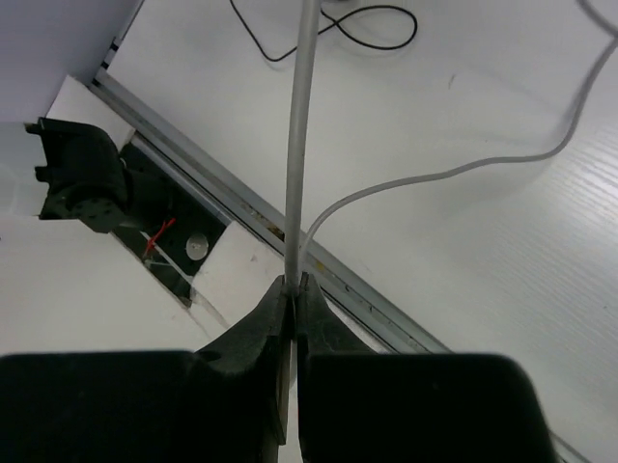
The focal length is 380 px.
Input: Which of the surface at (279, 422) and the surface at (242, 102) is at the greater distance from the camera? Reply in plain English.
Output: The surface at (242, 102) is more distant.
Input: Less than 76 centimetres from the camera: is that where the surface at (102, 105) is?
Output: Yes.
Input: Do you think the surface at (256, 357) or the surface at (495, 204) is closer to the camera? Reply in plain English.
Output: The nearer one is the surface at (256, 357).
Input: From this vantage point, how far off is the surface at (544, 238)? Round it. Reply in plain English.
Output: 29 centimetres.
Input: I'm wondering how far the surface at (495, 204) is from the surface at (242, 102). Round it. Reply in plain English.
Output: 28 centimetres
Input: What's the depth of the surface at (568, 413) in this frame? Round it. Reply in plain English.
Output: Around 27 centimetres.
